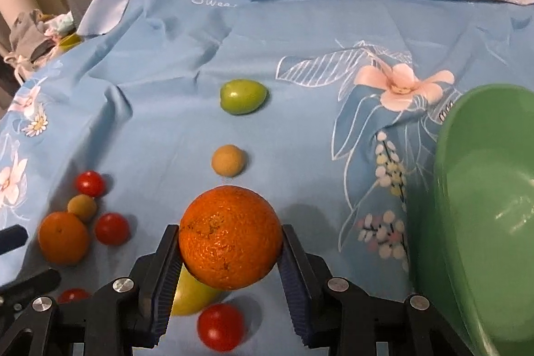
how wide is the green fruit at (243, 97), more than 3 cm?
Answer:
Yes.
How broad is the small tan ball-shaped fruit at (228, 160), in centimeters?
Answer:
2.7
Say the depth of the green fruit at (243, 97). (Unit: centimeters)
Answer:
25.4
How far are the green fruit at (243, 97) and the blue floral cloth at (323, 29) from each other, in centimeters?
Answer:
18.5
